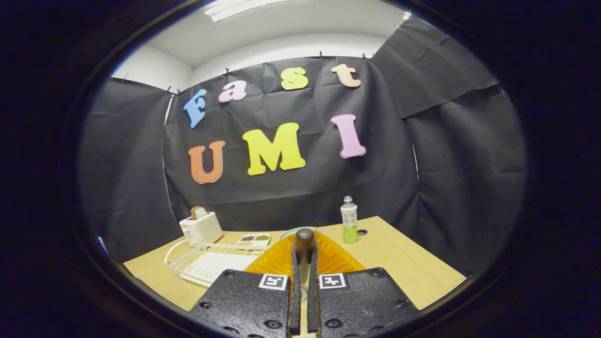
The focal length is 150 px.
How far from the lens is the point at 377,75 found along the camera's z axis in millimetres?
808

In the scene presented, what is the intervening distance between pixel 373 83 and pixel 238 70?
40.95 inches

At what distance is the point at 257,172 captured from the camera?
833 millimetres

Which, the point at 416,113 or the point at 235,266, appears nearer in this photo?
the point at 235,266

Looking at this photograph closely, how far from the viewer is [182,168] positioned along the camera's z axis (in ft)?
2.605

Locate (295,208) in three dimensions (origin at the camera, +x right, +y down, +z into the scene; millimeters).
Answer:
(-54, 229, 813)

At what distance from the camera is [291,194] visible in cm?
81.8

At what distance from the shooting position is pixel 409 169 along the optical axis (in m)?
0.786

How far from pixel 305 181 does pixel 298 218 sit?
0.788 feet

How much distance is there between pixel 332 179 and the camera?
816 mm

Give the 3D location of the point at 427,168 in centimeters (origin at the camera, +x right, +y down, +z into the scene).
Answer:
(73.3, -2.8, 67.4)

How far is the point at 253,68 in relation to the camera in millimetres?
834

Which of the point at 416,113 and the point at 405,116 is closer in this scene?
the point at 416,113

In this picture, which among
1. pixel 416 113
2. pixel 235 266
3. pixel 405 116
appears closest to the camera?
pixel 235 266

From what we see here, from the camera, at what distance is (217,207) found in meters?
0.812

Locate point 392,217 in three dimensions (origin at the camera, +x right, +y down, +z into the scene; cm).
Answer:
(54.6, 32.0, 79.1)

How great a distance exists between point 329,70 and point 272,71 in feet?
1.369

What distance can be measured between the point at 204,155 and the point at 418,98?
139.7 centimetres

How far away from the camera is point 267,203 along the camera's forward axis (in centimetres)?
81.7

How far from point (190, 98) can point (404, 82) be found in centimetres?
158.6

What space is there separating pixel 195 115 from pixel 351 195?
4.076ft

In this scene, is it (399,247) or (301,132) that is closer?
(399,247)

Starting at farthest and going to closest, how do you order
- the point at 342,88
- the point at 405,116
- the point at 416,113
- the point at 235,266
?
the point at 342,88, the point at 405,116, the point at 416,113, the point at 235,266
